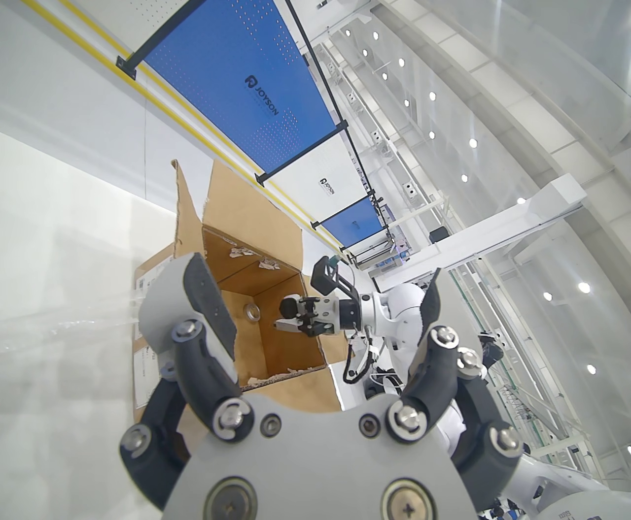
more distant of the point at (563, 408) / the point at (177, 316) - The point at (563, 408).
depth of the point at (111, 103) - 1.26 meters.
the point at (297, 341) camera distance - 0.55 meters.
